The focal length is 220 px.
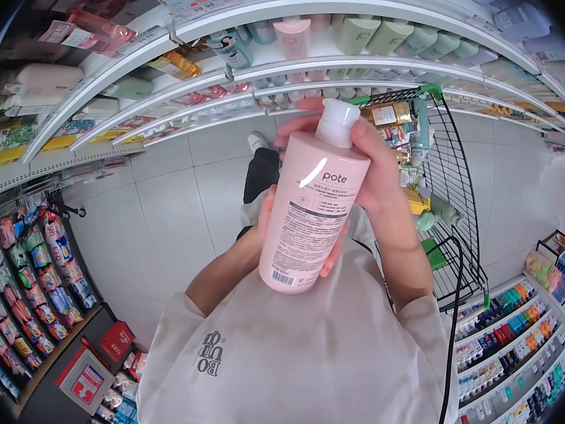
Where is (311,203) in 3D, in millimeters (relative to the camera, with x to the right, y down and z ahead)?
(24, -7, 185)

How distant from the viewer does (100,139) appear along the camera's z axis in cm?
77.5

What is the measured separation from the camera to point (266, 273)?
25.2cm

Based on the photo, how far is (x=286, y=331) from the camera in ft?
0.676

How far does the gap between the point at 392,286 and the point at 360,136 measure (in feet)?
0.906

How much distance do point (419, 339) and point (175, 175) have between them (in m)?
1.633

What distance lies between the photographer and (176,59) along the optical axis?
410mm

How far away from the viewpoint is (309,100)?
3.232ft

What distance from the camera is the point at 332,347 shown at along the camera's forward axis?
0.184 metres

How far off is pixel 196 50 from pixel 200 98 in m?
0.383

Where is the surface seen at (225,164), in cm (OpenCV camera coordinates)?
(-39.2, -33.0, 143.0)

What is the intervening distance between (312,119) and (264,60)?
0.455 meters

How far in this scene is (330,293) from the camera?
25.0 cm

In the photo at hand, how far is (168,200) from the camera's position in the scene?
151.8 cm

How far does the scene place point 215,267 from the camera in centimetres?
34.0

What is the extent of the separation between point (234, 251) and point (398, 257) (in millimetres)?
252

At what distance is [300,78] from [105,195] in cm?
208.4

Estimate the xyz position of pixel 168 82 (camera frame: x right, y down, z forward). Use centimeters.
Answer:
(-35.0, -40.3, 51.3)
